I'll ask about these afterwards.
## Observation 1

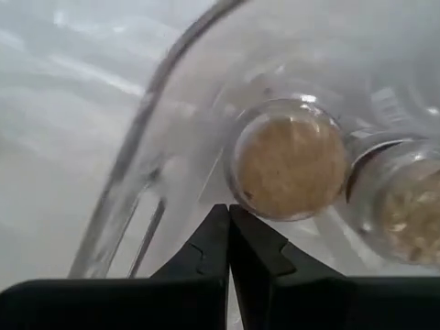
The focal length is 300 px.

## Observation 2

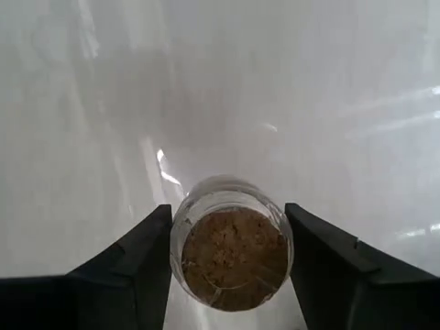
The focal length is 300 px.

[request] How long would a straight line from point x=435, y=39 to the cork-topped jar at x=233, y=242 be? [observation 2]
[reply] Close to 26.2 cm.
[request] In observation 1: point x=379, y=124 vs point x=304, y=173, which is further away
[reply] Looks like point x=379, y=124.
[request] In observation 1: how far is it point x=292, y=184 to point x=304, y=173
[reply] It's about 0.5 cm.
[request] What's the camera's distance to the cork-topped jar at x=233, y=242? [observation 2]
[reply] It's roughly 8.3 cm from the lens.
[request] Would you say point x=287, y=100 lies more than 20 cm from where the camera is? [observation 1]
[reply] No
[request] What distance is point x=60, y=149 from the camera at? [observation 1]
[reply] Somewhere near 16.7 cm.
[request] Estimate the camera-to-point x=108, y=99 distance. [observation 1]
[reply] 15.8 cm.
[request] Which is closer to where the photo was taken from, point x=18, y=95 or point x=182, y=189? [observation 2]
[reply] Point x=18, y=95, I think.
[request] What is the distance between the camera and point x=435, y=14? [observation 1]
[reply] Looks like 13.4 cm.
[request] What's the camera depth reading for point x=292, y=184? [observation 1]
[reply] 10.2 cm or so.
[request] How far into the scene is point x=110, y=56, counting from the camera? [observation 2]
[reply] Roughly 19.4 cm.
